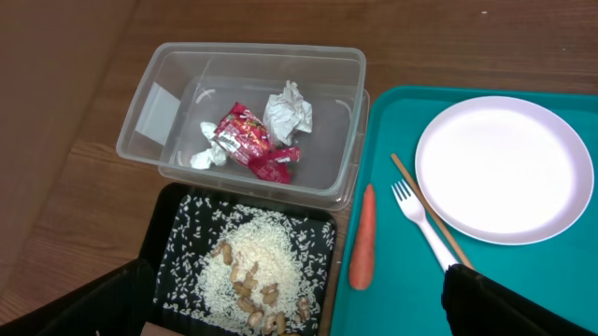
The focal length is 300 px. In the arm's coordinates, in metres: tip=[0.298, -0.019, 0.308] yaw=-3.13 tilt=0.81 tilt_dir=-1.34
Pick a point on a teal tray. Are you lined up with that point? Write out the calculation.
Teal tray: at (547, 270)
Where the gripper would land, going straight down: (353, 274)
Gap right in the picture ≈ 0.211 m
Gap up in the picture ≈ 0.006 m
Picture right, in the arm's axes = (cos(yaw), sin(yaw)) = (cos(-3.13), sin(-3.13)) = (-1.000, -0.012)
Picture up, in the arm's axes = (-sin(yaw), cos(yaw)) = (0.012, -1.000)
Move = gap right × picture right + gap up × picture up = 0.211 × (-1.000, -0.012) + 0.006 × (0.012, -1.000) = (-0.211, -0.009) m
Goal = tip + move = (0.298, -0.019) + (-0.211, -0.009) = (0.087, -0.028) m
Distance to move = √((-0.211)² + (-0.009)²) = 0.211 m
Lined up (within 0.02 m)? 0.211 ≥ 0.02, so no
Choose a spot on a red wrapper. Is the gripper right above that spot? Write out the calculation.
Red wrapper: at (241, 136)
Where the gripper would land, going straight down: (353, 274)
Gap right in the picture ≈ -0.144 m
Gap up in the picture ≈ 0.181 m
Picture right, in the arm's axes = (cos(yaw), sin(yaw)) = (cos(-3.13), sin(-3.13)) = (-1.000, -0.012)
Picture up, in the arm's axes = (-sin(yaw), cos(yaw)) = (0.012, -1.000)
Move = gap right × picture right + gap up × picture up = -0.144 × (-1.000, -0.012) + 0.181 × (0.012, -1.000) = (0.146, -0.179) m
Goal = tip + move = (0.298, -0.019) + (0.146, -0.179) = (0.444, -0.198) m
Distance to move = √(0.146² + (-0.179)²) = 0.231 m
Lined up (within 0.02 m)? 0.231 ≥ 0.02, so no
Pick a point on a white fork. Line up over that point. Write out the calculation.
White fork: at (409, 204)
Where the gripper would land, going straight down: (353, 274)
Gap right in the picture ≈ 0.073 m
Gap up in the picture ≈ 0.084 m
Picture right, in the arm's axes = (cos(yaw), sin(yaw)) = (cos(-3.13), sin(-3.13)) = (-1.000, -0.012)
Picture up, in the arm's axes = (-sin(yaw), cos(yaw)) = (0.012, -1.000)
Move = gap right × picture right + gap up × picture up = 0.073 × (-1.000, -0.012) + 0.084 × (0.012, -1.000) = (-0.072, -0.085) m
Goal = tip + move = (0.298, -0.019) + (-0.072, -0.085) = (0.226, -0.104) m
Distance to move = √((-0.072)² + (-0.085)²) = 0.111 m
Lined up before moving (within 0.02 m)? 0.111 ≥ 0.02, so no
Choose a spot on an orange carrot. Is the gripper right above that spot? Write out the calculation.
Orange carrot: at (364, 246)
Where the gripper would land, going straight down: (353, 274)
Gap right in the picture ≈ 0.015 m
Gap up in the picture ≈ 0.032 m
Picture right, in the arm's axes = (cos(yaw), sin(yaw)) = (cos(-3.13), sin(-3.13)) = (-1.000, -0.012)
Picture up, in the arm's axes = (-sin(yaw), cos(yaw)) = (0.012, -1.000)
Move = gap right × picture right + gap up × picture up = 0.015 × (-1.000, -0.012) + 0.032 × (0.012, -1.000) = (-0.015, -0.032) m
Goal = tip + move = (0.298, -0.019) + (-0.015, -0.032) = (0.283, -0.051) m
Distance to move = √((-0.015)² + (-0.032)²) = 0.035 m
Lined up (within 0.02 m)? 0.035 ≥ 0.02, so no
